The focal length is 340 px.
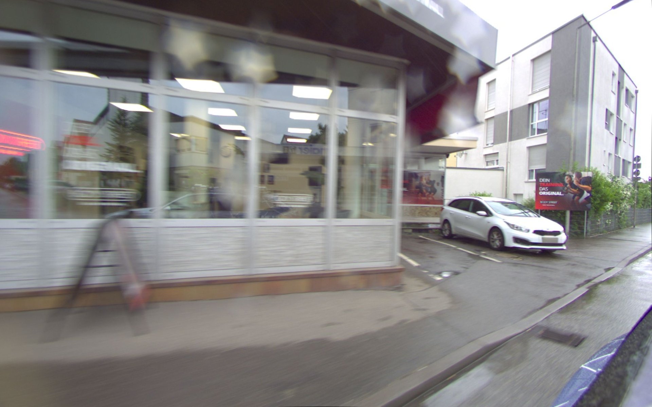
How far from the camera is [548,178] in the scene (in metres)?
13.8

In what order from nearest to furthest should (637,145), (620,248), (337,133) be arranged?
(337,133) → (620,248) → (637,145)

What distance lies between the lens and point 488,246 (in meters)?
9.75

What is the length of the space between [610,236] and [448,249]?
916 centimetres

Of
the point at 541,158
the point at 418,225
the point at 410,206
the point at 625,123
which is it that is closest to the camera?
the point at 418,225

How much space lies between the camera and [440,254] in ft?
26.7

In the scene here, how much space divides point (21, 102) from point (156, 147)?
4.19 meters

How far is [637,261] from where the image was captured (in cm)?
842

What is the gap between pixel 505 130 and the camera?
25.5 meters

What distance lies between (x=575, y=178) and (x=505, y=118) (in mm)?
13606

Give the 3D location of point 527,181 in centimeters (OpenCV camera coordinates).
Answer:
(1408, -122, 2309)

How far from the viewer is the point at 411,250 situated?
28.0 ft

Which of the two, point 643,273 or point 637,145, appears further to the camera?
point 637,145

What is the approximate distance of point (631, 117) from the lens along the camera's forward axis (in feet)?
92.4

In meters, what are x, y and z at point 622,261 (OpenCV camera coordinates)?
(7.31, 1.44, 8.19)

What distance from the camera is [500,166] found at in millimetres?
25960

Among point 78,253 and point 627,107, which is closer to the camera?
point 78,253

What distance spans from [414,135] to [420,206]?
28.7ft

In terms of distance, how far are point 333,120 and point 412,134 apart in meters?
3.61

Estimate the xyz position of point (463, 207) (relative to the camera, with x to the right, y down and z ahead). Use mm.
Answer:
(4653, 230, 11040)

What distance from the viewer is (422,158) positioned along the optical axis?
1601cm

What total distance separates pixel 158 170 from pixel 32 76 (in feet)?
4.78
